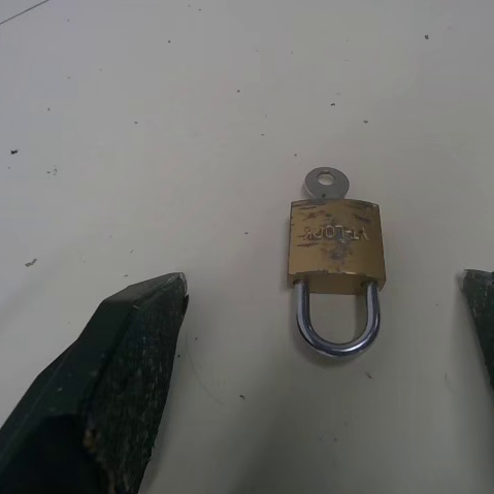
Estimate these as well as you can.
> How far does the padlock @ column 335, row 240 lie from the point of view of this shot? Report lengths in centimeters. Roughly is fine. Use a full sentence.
From the lens, the padlock @ column 335, row 240 is about 10 cm away.
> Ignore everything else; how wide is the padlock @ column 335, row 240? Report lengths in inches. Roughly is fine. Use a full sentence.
Side to side, the width of the padlock @ column 335, row 240 is about 1 in.
